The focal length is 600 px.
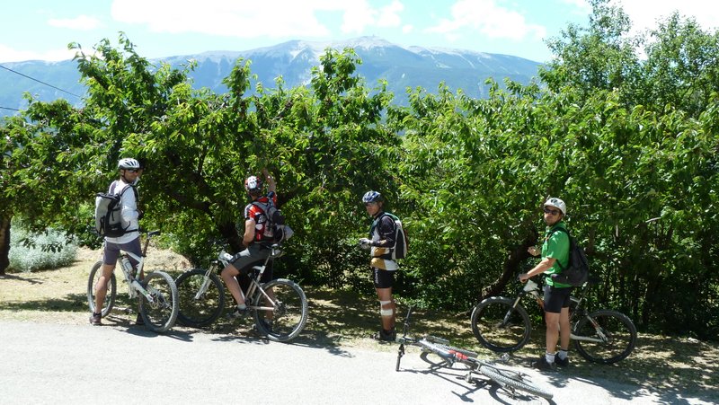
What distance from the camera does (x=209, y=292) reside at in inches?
279

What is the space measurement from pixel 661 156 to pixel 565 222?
147cm

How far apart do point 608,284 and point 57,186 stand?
8.66 metres

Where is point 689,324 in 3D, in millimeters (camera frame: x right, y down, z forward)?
(5254, 1944, 9547)

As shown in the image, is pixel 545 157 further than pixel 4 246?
No

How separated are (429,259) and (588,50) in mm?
15614

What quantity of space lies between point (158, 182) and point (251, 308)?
8.56 feet

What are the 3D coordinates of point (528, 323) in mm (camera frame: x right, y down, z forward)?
(1918, 1381, 6832)

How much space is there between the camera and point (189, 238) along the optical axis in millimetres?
12664

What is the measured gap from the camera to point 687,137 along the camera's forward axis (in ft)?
19.1

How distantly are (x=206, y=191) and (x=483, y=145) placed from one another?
4.08m

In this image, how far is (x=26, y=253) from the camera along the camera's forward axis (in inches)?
600

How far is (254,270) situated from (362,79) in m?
3.79

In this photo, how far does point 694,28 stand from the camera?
21781 mm

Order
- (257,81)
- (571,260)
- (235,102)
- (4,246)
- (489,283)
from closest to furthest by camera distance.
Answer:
(571,260), (235,102), (257,81), (489,283), (4,246)

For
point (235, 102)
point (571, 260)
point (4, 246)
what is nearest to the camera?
point (571, 260)

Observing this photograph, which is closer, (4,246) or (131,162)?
(131,162)

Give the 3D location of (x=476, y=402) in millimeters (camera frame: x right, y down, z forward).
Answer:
(985, 1684, 5043)

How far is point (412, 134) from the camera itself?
9016 mm

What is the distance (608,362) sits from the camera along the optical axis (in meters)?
6.61

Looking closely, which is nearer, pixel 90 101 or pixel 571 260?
pixel 571 260

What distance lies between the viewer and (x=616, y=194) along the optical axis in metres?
6.34

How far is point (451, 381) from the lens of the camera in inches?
217
